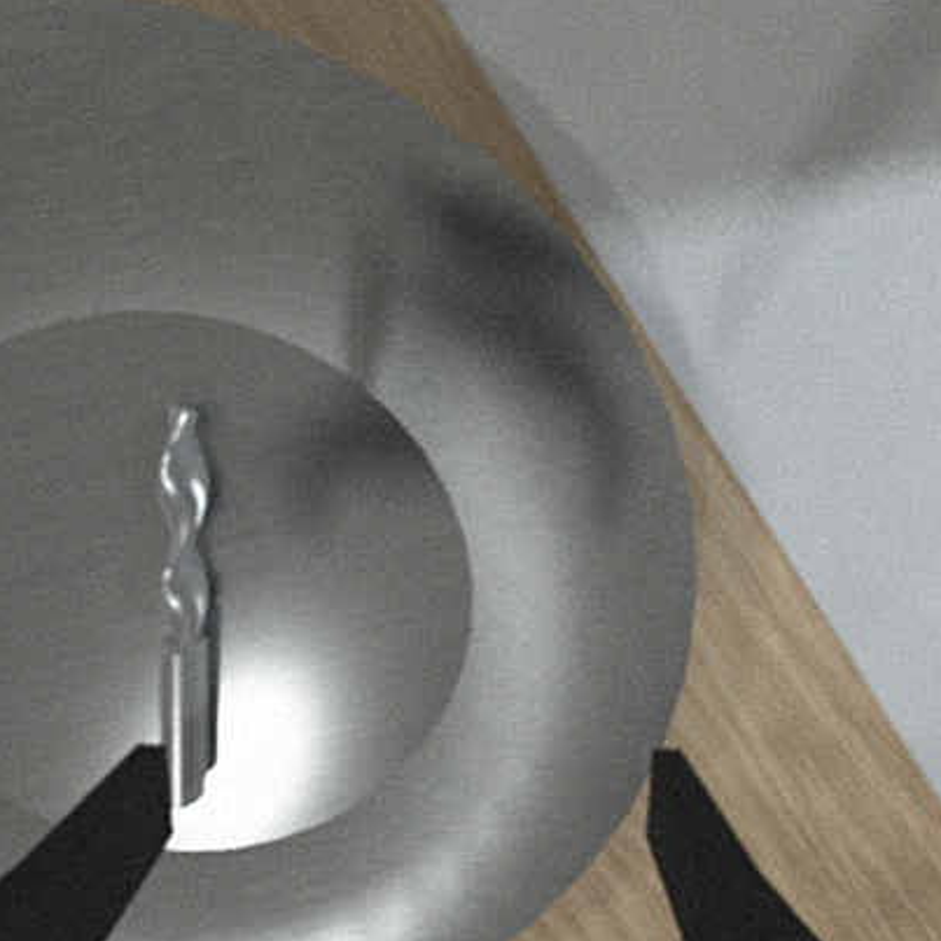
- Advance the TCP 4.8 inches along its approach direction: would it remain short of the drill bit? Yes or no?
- no
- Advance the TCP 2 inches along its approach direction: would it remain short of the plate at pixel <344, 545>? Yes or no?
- yes
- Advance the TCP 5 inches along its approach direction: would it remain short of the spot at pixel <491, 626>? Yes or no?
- no
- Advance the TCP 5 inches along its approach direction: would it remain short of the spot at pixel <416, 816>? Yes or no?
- no
